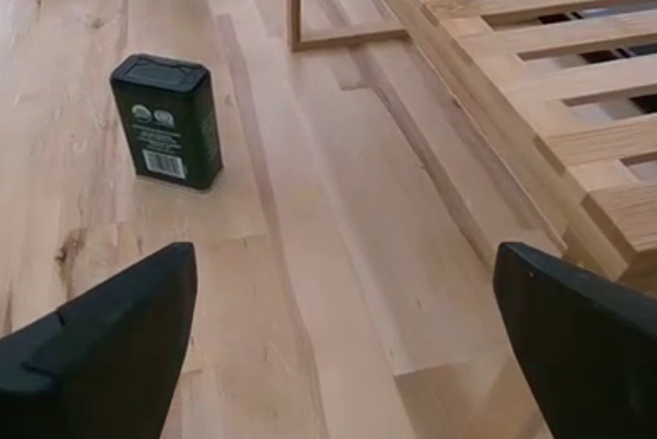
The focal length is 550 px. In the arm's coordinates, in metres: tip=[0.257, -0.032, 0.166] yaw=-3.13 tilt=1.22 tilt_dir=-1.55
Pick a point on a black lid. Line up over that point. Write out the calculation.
Black lid: pixel (150, 71)
Going straight down, the gripper lands: below the picture
Gap right in the picture ≈ -0.105 m
Gap up in the picture ≈ 0.232 m
Picture right, in the arm's axes = (cos(yaw), sin(yaw)) = (cos(-3.13), sin(-3.13)) = (-1.000, -0.012)
Picture up, in the arm's axes = (-sin(yaw), cos(yaw)) = (0.012, -1.000)
Move = gap right · picture right + gap up · picture up = -0.105 · (-1.000, -0.012) + 0.232 · (0.012, -1.000) = (0.108, -0.231) m
Target = tip + move = (0.257, -0.032) + (0.108, -0.231) = (0.365, -0.263) m
Length of the move = √(0.108² + (-0.231)²) = 0.255 m
Lined up to begin with (within 0.02 m)? 0.255 ≥ 0.02, so no
